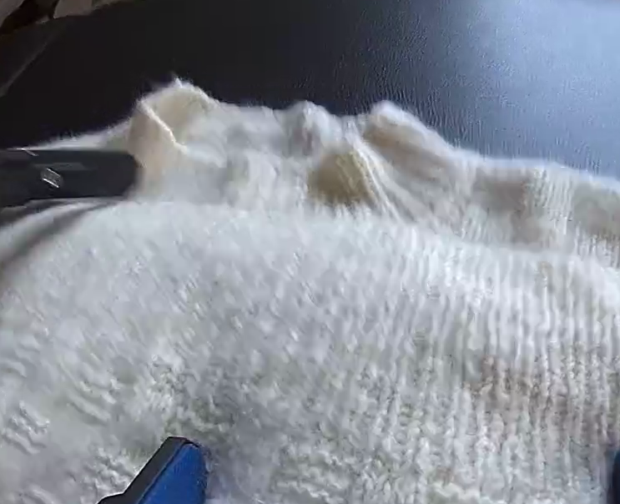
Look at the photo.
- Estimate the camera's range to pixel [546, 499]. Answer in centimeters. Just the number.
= 10.0
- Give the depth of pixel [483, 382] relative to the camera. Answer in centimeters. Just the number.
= 11.9
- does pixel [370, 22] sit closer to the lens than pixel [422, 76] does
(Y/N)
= N
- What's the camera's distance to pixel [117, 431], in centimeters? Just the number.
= 13.0
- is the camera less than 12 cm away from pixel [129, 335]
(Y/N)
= N
